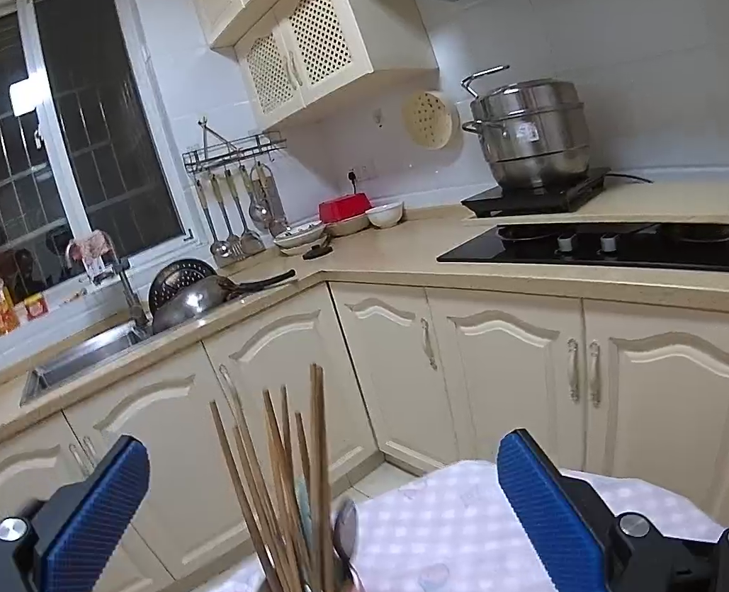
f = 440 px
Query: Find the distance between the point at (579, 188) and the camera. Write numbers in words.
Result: eight hundred forty-five millimetres
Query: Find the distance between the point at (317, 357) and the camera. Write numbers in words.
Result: one thousand three hundred sixty-three millimetres
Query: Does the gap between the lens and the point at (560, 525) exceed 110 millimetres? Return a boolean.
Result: false
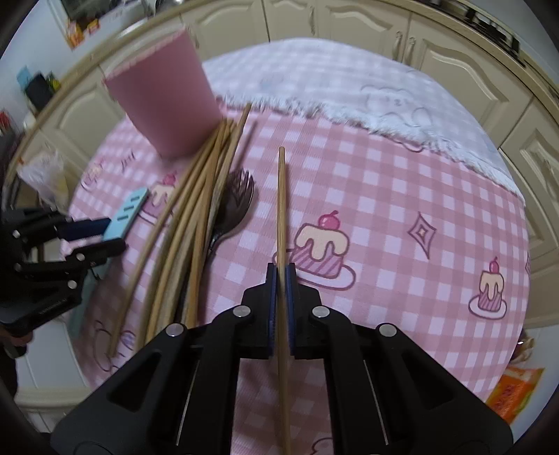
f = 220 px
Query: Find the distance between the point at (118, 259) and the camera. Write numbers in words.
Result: one hundred fifty-five millimetres
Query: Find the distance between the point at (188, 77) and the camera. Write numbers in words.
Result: one hundred thirty-five millimetres
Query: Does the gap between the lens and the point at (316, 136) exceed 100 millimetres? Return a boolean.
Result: true
